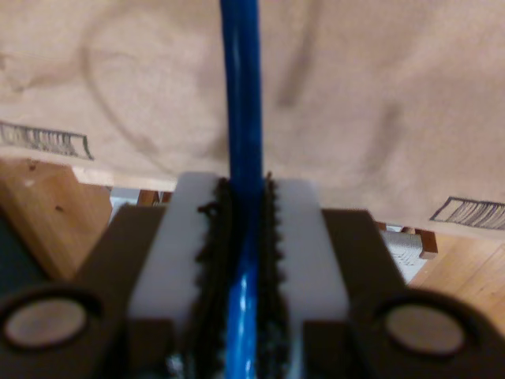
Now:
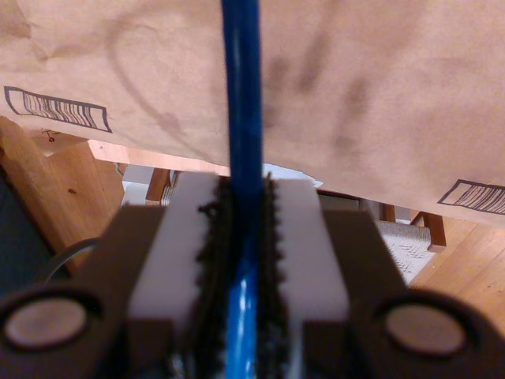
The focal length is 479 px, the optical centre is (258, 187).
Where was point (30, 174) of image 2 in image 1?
[16, 193]
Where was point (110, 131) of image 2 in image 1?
[91, 159]
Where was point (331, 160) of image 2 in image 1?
[320, 181]
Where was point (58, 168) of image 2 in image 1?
[45, 186]
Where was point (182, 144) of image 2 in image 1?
[167, 169]
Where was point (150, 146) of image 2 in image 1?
[134, 173]
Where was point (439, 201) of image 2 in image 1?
[430, 218]
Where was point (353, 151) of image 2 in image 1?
[343, 171]
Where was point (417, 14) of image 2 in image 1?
[402, 34]
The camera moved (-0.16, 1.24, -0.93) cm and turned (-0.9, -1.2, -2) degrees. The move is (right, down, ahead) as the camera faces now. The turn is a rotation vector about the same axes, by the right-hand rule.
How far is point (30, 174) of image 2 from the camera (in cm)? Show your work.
Match in image 1: (16, 193)
Lens distortion: small
Without the rotation = (16, 193) rotated by (0.9, 1.2, 2) degrees = (29, 177)
Shift in y = 177 - 174 = 3 px, too small to triangulate
Depth ≈ 203.4 cm
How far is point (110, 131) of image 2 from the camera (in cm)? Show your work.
Match in image 1: (91, 159)
Lens distortion: small
Without the rotation = (91, 159) rotated by (0.9, 1.2, 2) degrees = (103, 146)
Shift in y = 146 - 131 = 15 px
Pixels from centre = 146 - 187 = -41 px
Depth = (focal length * move down - pixels from centre * move ahead) / shift = (479 * 1.24 - (-41) * (-0.93)) / 15 = (593.96 - 38.13) / 15 = 555.83 / 15 = 37.1 cm
